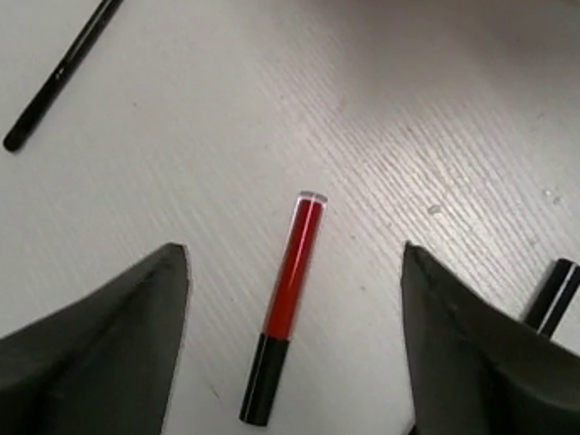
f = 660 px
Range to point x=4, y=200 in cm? 32 cm
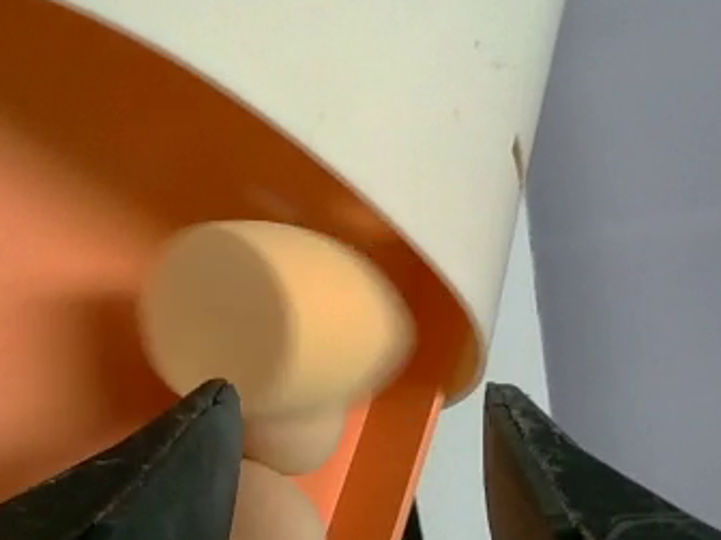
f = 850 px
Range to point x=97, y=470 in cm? 10 cm
